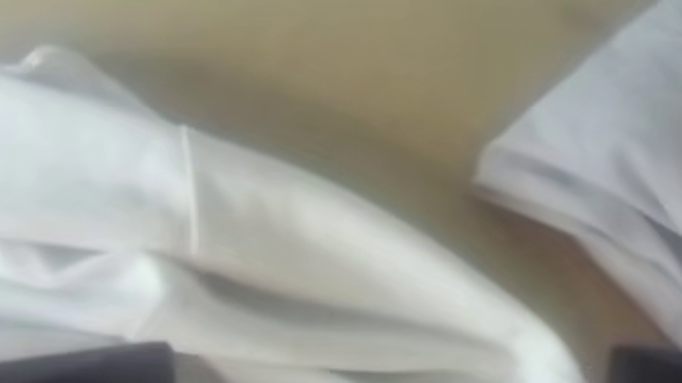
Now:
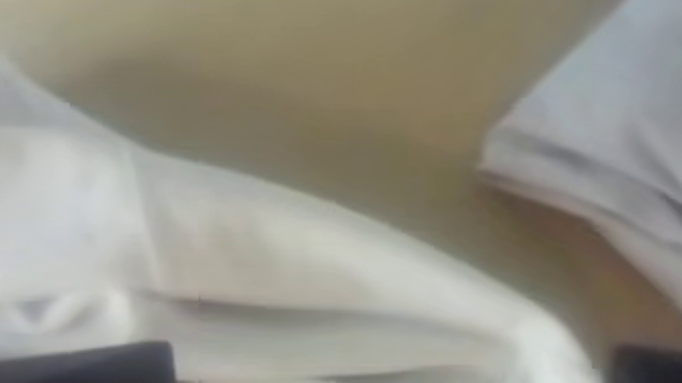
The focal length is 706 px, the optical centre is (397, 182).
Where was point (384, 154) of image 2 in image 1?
[383, 166]
